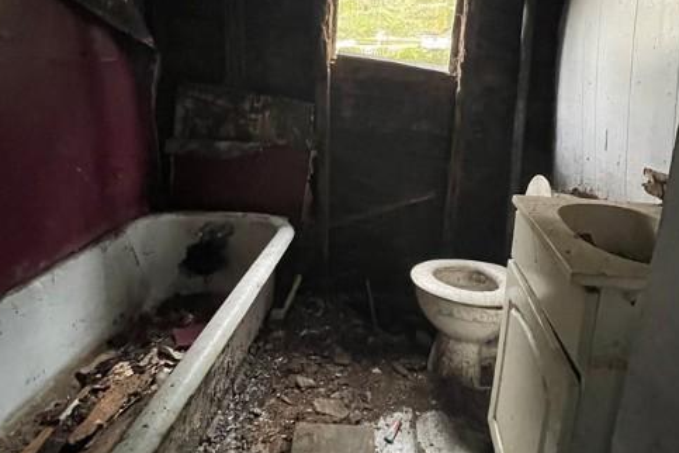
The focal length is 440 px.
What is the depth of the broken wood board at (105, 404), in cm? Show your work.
Endpoints: (139, 372), (67, 448)
True size ≈ 37.2 cm
Apparent size = √((139 − 67)² + (448 − 372)²) = 105 px
Distance = focal length × true size / apparent size = 440 × 37.2 / 105 = 155.9 cm
